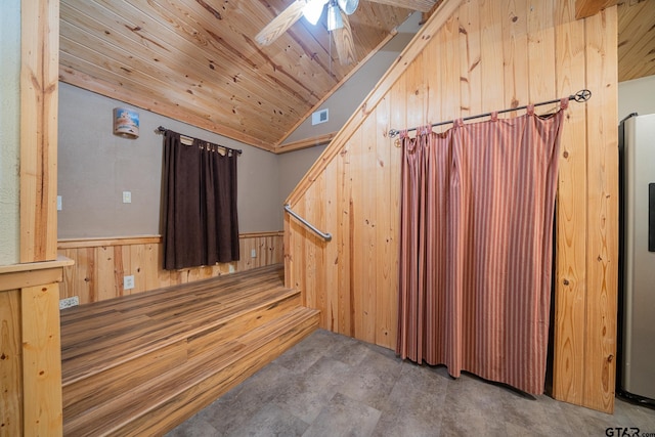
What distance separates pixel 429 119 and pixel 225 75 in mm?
2303

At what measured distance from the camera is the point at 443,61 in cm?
171

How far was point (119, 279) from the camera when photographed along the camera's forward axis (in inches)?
92.0

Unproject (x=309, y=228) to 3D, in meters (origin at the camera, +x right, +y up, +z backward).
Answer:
(-0.18, -0.10, -2.28)

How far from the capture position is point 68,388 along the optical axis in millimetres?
1065

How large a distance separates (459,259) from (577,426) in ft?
3.19

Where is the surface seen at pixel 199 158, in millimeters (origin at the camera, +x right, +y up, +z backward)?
(-1625, 764, -2893)

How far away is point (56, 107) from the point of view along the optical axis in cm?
84

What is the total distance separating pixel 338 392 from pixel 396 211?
51.8 inches

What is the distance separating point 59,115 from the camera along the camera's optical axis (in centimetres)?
199

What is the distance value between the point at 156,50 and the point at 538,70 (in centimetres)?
306

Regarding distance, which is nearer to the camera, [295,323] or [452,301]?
[452,301]

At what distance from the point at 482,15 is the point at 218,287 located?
3387 millimetres

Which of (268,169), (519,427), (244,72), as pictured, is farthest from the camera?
(268,169)

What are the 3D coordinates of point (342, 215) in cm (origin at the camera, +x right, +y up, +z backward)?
(14, 3, -210)

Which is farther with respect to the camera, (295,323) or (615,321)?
(295,323)

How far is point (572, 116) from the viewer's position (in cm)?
134

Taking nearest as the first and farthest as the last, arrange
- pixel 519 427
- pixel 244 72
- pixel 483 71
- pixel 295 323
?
pixel 519 427
pixel 483 71
pixel 295 323
pixel 244 72

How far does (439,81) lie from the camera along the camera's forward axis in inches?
67.6

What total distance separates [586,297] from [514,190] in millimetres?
712

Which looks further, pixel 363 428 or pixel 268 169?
pixel 268 169

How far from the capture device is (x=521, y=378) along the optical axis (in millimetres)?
1382

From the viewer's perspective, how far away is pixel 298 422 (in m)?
1.22
